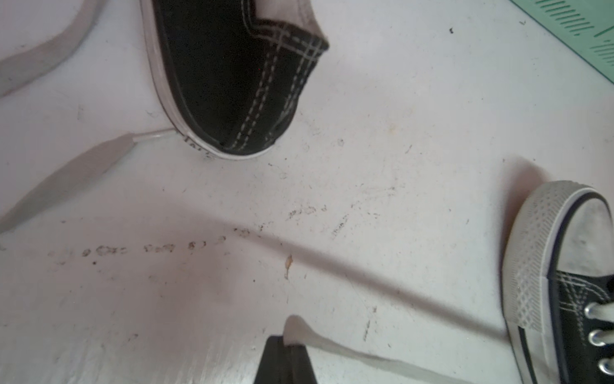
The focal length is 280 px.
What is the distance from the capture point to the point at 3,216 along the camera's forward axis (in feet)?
0.310

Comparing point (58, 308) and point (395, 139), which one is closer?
point (58, 308)

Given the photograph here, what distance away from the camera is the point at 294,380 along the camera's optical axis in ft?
0.238

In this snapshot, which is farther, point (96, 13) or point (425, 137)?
point (425, 137)

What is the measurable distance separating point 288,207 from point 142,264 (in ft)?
0.231

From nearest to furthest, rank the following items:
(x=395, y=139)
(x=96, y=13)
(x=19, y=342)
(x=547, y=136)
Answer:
(x=19, y=342) < (x=96, y=13) < (x=395, y=139) < (x=547, y=136)

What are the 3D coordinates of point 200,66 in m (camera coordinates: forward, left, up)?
(0.106, 0.041, 0.045)

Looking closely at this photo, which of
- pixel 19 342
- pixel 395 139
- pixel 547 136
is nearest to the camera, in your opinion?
pixel 19 342

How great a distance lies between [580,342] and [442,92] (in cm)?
16.1

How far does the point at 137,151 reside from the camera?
0.380ft

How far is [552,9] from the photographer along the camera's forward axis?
242 millimetres

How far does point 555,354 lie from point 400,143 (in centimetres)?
14.7

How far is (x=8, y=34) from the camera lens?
0.333 ft

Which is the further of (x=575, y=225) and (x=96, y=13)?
(x=575, y=225)

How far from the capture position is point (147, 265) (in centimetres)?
11.3

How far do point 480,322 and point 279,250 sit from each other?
14.3 cm

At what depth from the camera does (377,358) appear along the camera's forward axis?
154 millimetres

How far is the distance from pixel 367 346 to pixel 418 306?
0.129 feet

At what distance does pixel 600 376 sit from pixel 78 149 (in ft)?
0.974

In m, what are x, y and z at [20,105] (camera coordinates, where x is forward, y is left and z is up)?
(0.101, 0.112, 0.032)

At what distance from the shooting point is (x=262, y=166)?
13.9 cm

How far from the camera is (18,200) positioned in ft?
0.319

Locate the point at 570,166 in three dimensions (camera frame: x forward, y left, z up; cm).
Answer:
(24.8, -21.4, 1.9)
